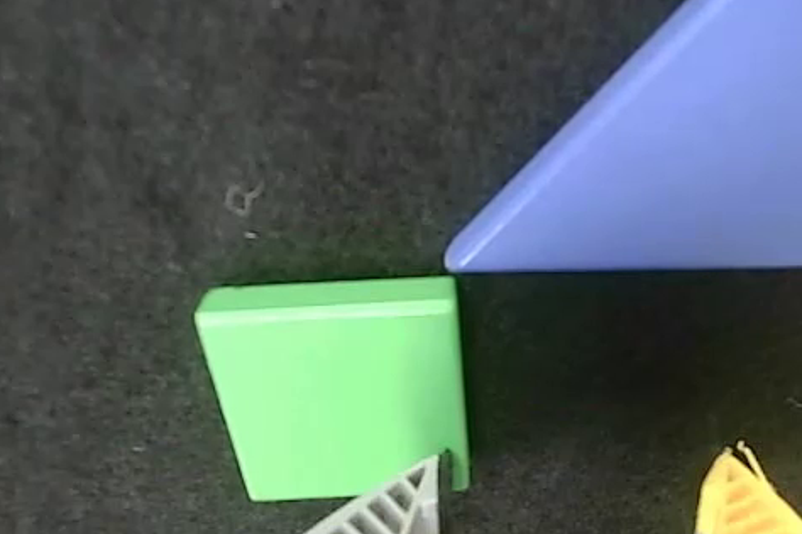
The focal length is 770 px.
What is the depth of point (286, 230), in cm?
10.6
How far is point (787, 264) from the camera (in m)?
0.10
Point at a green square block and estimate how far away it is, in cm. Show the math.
Position in the image: (339, 382)
Edge pixels: (219, 396), (461, 379)
Size in the image = √((461 − 219)² + (396 − 379)²) = 243 px
Actual size ≈ 3.5 cm
Depth = focal length × actual size / size in the image = 770 × 3.5 / 243 = 11.1 cm
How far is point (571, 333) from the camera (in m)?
0.11
